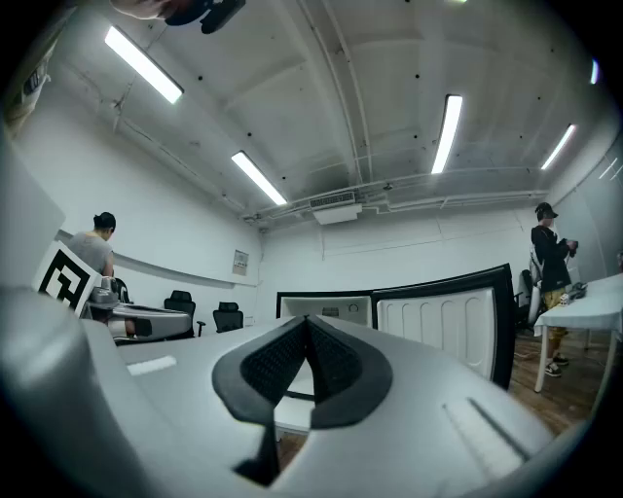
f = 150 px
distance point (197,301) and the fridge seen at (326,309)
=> 2.74 m
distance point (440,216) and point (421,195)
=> 0.67 m
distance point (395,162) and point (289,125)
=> 2.05 m
